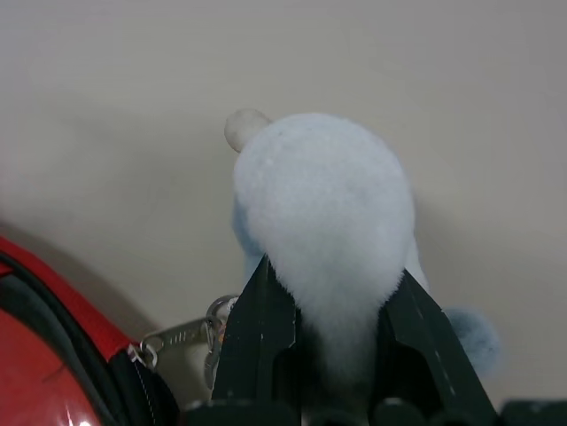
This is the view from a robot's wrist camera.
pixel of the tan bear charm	Can't see any tan bear charm.
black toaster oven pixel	Not visible.
